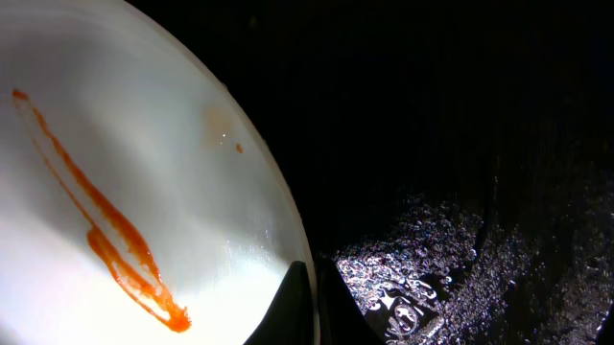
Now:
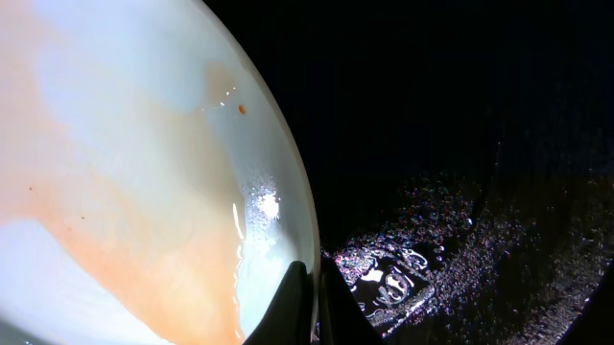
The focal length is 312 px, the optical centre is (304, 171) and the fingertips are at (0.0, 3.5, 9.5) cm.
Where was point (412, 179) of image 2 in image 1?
[414, 213]
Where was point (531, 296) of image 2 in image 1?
[542, 325]
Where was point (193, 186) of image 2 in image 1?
[197, 216]
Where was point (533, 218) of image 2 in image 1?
[536, 248]
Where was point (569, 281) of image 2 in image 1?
[578, 310]
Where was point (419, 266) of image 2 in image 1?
[427, 297]
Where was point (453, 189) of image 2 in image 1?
[455, 221]
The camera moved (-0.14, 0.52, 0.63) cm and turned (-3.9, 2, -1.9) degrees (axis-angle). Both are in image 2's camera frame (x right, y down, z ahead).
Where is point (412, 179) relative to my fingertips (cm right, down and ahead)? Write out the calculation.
In image 1: (414, 213)
Lens distortion: small
Corrected for the turn = (414, 213) rotated by (3.9, -2, 1.9) degrees = (400, 195)
Parallax in y = 195 − 179 = 16 px
Pixels from centre = 195 − 171 = 24 px
Depth = (focal length × move down − pixels from centre × move ahead) / parallax = (312 × 0.52 − 24 × 0.63) / 16 = (162.24 − 15.12) / 16 = 147.12 / 16 = 9.2 cm
Right of the camera = (x − centre x) × depth / focal length = (412 − 304) × 9.2 / 312 = 3.2 cm
Down from the camera = (y − centre y) × depth / focal length = (179 − 171) × 9.2 / 312 = 0.2 cm
Offset = (right, down, depth) − fingertips = (3.2, 0.2, 9.2) − (0.0, 3.5, 9.5) = (3.2, -3.3, -0.3) cm
If I closed now, would that point be between the fingertips? no
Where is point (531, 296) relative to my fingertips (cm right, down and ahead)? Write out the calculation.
In image 1: (542, 325)
Lens distortion: small
Corrected for the turn = (542, 325) rotated by (3.9, -2, 1.9) degrees = (514, 303)
Parallax in x = 514 − 531 = -17 px
Pixels from centre = 514 − 304 = 210 px
Depth = (focal length × move right − pixels from centre × move ahead) / parallax = (312 × (-0.14) − 210 × 0.63) / (-17) = (-43.68 − 132.3) / (-17) = -175.98 / (-17) = 10.4 cm
Right of the camera = (x − centre x) × depth / focal length = (531 − 304) × 10.4 / 312 = 7.6 cm
Down from the camera = (y − centre y) × depth / focal length = (296 − 171) × 10.4 / 312 = 4.2 cm
Offset = (right, down, depth) − fingertips = (7.6, 4.2, 10.4) − (0.0, 3.5, 9.5) = (7.6, 0.7, 0.9) cm
If I closed now, would that point be between the fingertips? no
